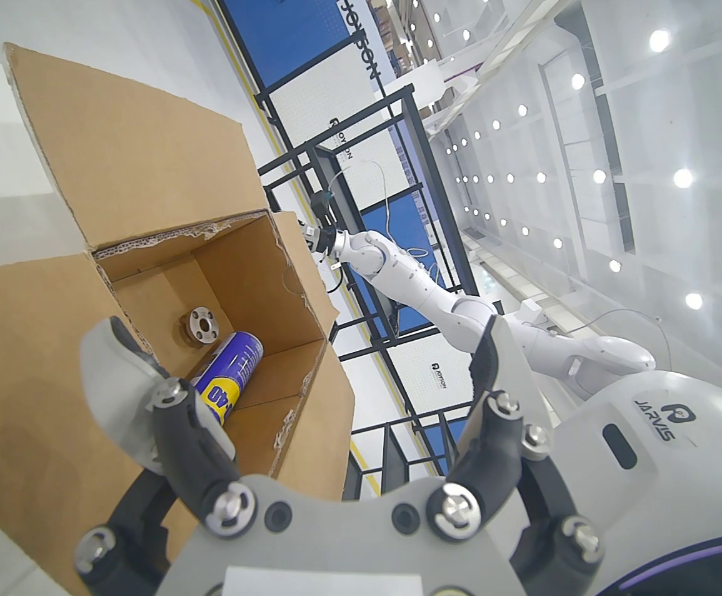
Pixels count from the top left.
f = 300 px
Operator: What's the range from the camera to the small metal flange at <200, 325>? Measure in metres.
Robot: 0.423 m.
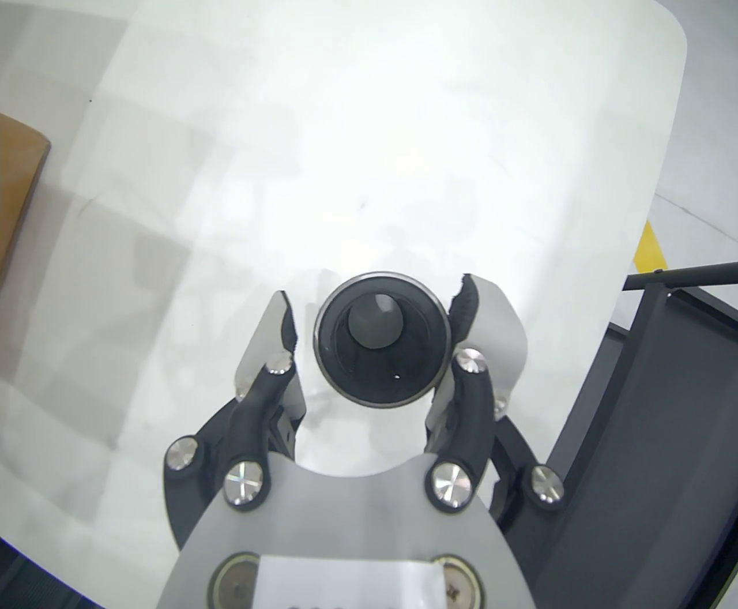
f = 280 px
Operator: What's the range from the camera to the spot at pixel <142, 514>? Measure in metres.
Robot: 0.180 m.
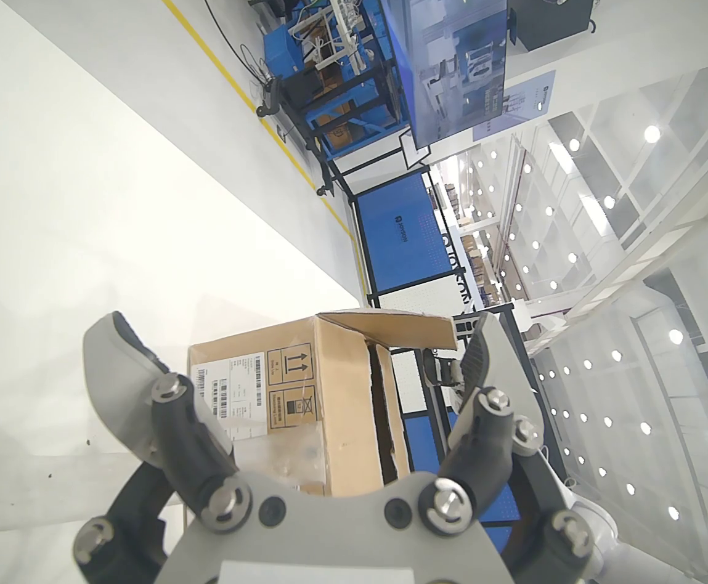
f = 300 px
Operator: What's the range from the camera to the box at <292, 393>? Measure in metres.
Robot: 0.248 m.
